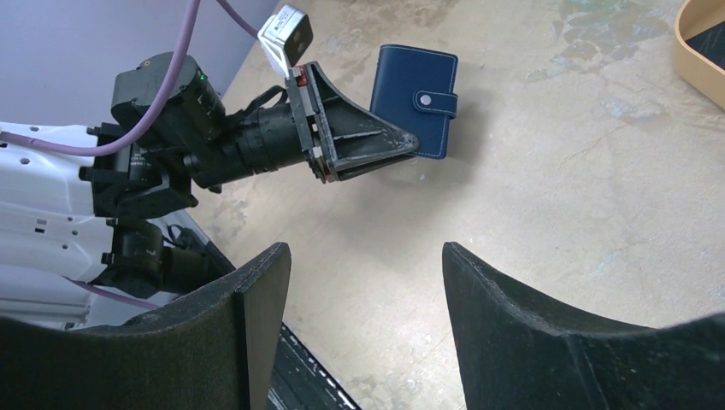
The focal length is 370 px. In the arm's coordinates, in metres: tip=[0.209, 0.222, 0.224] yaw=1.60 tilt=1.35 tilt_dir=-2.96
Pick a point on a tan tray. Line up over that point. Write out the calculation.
Tan tray: at (691, 68)
Going straight down, the gripper lands at: (506, 312)
Error right in the image ~ 0.165 m
Error up in the image ~ 0.158 m
Image right, in the arm's axes = (cos(yaw), sin(yaw)) = (cos(1.60), sin(1.60)) = (-0.029, 1.000)
Image up, in the arm's axes = (-sin(yaw), cos(yaw)) = (-1.000, -0.029)
Move = error right * image right + error up * image up = 0.165 * (-0.029, 1.000) + 0.158 * (-1.000, -0.029) = (-0.163, 0.160) m
New position = tip + move = (0.209, 0.222) + (-0.163, 0.160) = (0.046, 0.382) m
Distance to move = sqrt((-0.163)**2 + 0.160**2) = 0.228 m
Lined up to begin with (within 0.02 m)? 0.228 >= 0.02, so no
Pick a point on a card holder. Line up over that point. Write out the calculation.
Card holder: at (414, 100)
Going straight down, the gripper lands at: (506, 312)
Error right in the image ~ -0.036 m
Error up in the image ~ 0.182 m
Image right, in the arm's axes = (cos(yaw), sin(yaw)) = (cos(1.60), sin(1.60)) = (-0.029, 1.000)
Image up, in the arm's axes = (-sin(yaw), cos(yaw)) = (-1.000, -0.029)
Move = error right * image right + error up * image up = -0.036 * (-0.029, 1.000) + 0.182 * (-1.000, -0.029) = (-0.181, -0.041) m
New position = tip + move = (0.209, 0.222) + (-0.181, -0.041) = (0.028, 0.181) m
Distance to move = sqrt((-0.181)**2 + (-0.041)**2) = 0.186 m
Lined up to begin with (within 0.02 m)? 0.186 >= 0.02, so no
